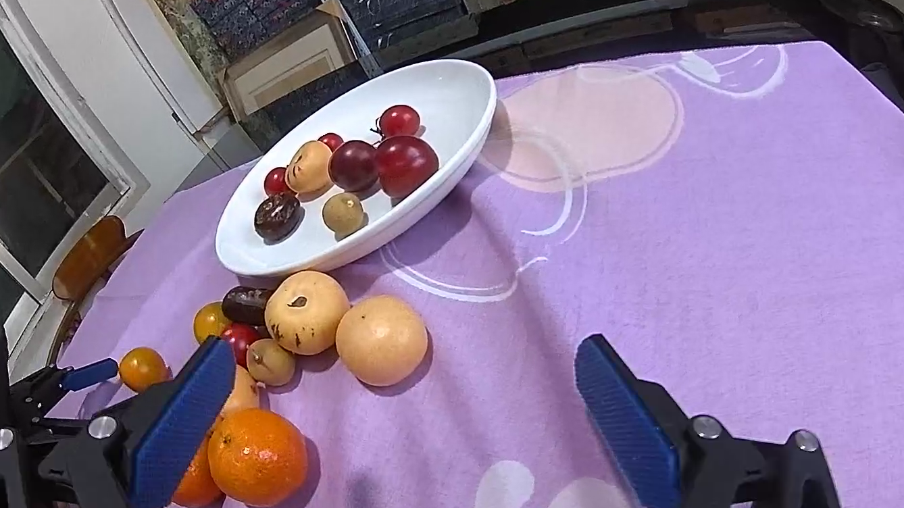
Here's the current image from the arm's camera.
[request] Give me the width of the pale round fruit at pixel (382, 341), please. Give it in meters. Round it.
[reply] 0.04
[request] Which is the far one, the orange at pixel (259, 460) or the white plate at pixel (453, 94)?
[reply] white plate
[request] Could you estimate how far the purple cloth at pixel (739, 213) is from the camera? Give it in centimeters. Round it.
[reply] 15
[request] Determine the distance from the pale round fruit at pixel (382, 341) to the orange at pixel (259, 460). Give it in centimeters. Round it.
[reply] 8
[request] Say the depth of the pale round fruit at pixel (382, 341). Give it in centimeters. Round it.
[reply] 18
